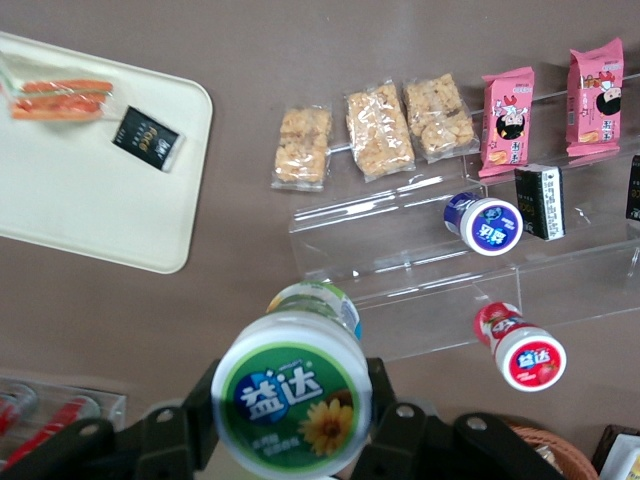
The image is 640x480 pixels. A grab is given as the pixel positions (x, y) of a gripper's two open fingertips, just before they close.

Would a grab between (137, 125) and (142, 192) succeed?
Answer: No

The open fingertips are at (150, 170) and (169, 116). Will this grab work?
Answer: Yes

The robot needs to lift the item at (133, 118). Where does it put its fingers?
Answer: [[140, 164], [164, 114]]

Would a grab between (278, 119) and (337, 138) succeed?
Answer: Yes

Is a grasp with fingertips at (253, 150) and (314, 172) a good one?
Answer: No

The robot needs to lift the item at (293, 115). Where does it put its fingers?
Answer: [[271, 142], [338, 153]]

